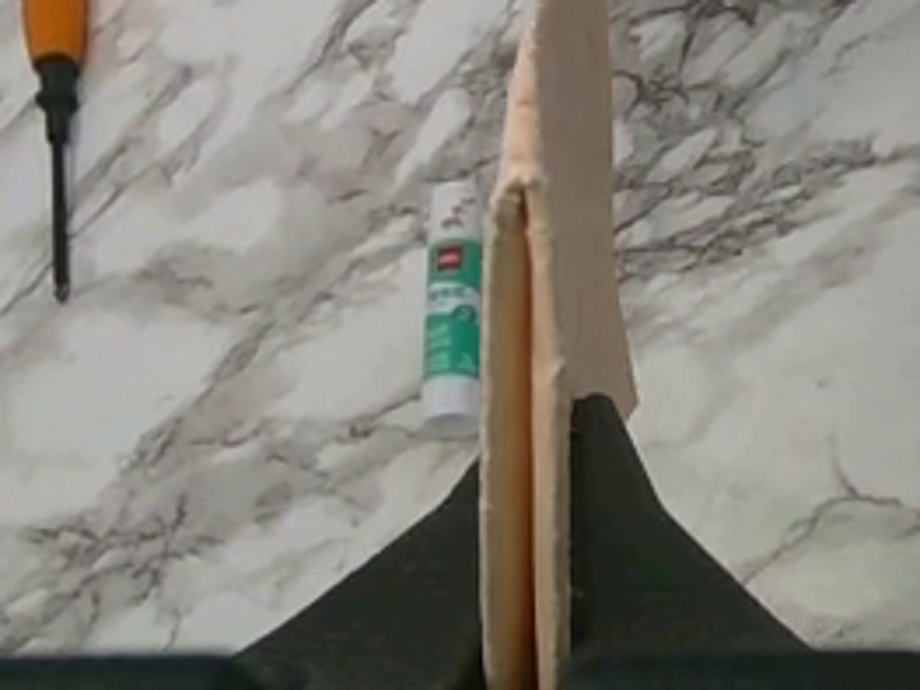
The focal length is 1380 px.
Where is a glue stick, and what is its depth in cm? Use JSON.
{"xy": [446, 299], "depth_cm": 42.3}
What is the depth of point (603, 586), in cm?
9.3
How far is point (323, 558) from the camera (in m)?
0.424
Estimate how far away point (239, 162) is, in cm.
53.0
